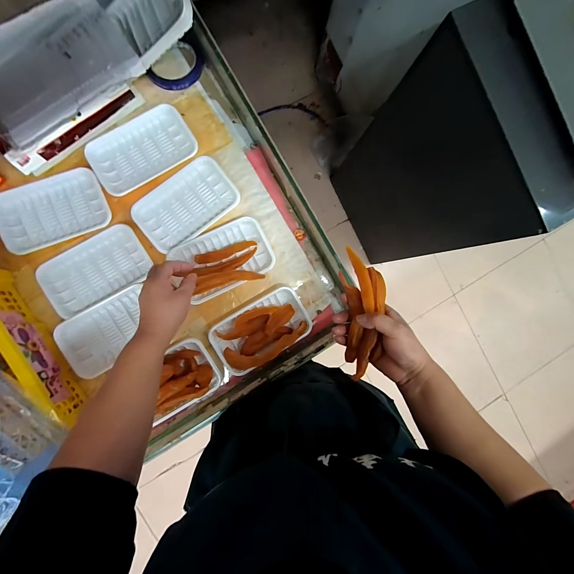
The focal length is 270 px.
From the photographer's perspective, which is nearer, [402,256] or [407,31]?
[407,31]

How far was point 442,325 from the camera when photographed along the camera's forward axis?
1.400 metres

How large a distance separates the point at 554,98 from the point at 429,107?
0.305 meters

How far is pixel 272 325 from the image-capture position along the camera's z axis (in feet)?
1.651

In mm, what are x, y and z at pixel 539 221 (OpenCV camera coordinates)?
(479, -125, 509)

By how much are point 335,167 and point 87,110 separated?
991 mm

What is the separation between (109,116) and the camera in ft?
1.556

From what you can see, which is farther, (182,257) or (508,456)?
(182,257)

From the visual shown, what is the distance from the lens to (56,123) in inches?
17.43

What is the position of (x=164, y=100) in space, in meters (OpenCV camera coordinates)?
(-0.226, -0.344, 0.493)

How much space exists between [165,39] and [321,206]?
0.909 metres

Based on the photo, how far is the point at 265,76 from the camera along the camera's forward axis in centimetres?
109.1

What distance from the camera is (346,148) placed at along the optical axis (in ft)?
3.860

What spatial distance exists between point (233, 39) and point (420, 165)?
0.901m

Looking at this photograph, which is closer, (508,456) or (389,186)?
(508,456)

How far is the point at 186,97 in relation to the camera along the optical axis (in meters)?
0.495

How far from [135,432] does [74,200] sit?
0.421 meters

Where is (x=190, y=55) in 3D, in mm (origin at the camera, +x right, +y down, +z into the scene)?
(-177, -423, 489)

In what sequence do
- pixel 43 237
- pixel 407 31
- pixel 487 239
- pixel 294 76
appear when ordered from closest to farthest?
pixel 43 237 → pixel 487 239 → pixel 407 31 → pixel 294 76

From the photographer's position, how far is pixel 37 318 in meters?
0.487

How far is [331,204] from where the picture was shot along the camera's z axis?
125.5 centimetres

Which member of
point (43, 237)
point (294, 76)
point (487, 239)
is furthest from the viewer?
point (294, 76)

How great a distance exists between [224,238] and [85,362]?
339 millimetres
